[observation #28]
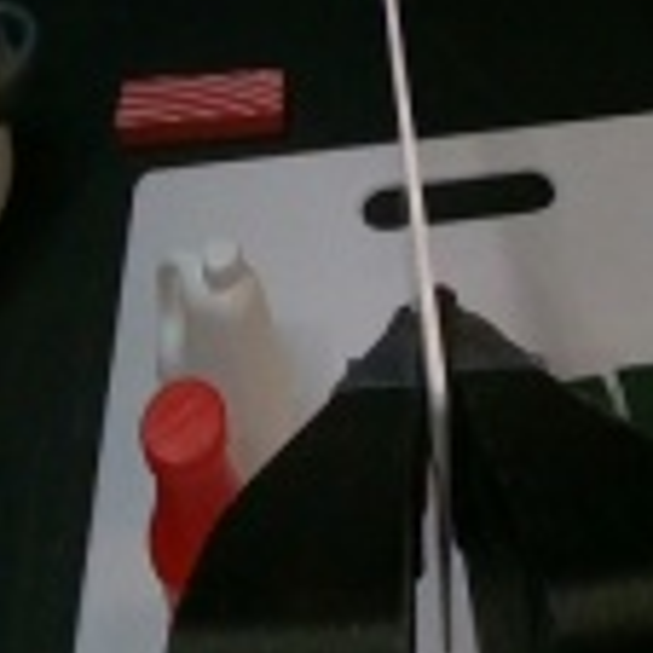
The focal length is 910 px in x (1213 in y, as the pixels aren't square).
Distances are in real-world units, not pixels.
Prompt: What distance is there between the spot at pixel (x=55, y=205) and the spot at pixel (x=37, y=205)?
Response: 8 millimeters

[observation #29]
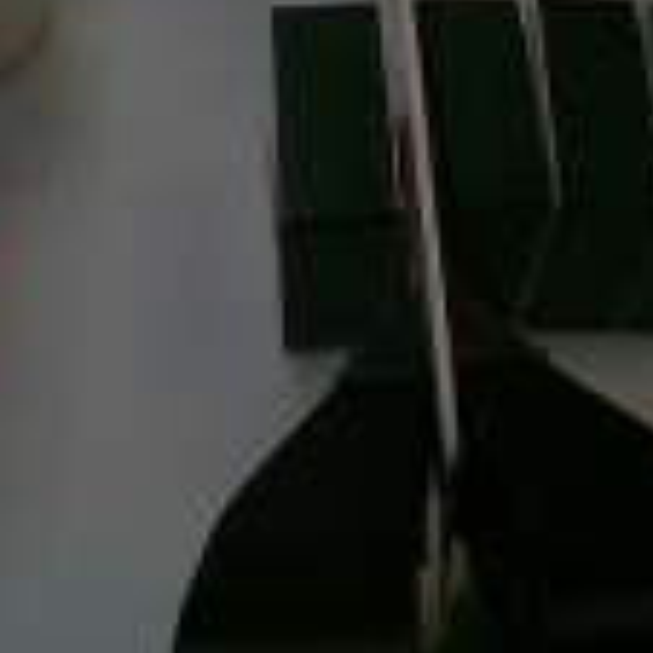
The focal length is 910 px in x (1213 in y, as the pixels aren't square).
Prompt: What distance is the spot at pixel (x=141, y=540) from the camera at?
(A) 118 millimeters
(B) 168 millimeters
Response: B

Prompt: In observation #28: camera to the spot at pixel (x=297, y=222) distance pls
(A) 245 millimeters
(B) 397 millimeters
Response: B

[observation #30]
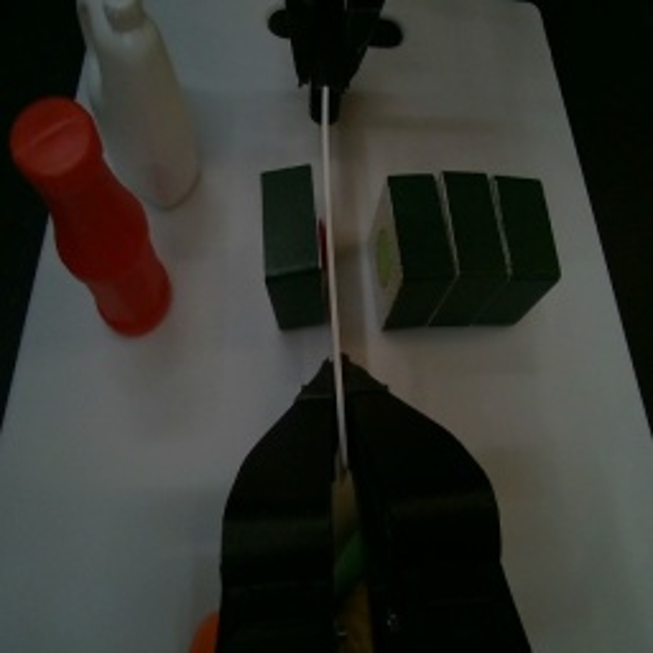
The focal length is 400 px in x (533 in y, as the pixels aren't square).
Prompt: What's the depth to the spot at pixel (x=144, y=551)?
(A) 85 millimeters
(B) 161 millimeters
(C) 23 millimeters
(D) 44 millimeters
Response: B

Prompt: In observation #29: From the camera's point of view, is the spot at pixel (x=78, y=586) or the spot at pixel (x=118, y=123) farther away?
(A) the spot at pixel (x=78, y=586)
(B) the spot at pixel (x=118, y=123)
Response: B

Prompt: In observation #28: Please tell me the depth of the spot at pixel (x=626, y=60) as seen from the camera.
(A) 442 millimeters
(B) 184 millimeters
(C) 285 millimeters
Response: A

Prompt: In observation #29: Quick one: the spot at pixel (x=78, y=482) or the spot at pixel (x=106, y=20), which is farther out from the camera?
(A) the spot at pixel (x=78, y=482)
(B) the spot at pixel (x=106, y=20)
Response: B

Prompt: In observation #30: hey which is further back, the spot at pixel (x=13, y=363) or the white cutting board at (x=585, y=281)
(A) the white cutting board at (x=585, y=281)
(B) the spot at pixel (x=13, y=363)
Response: A

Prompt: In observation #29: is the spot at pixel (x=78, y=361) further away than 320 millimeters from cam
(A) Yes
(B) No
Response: B

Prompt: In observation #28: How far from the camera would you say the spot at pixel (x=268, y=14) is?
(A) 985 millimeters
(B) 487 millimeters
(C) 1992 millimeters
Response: B

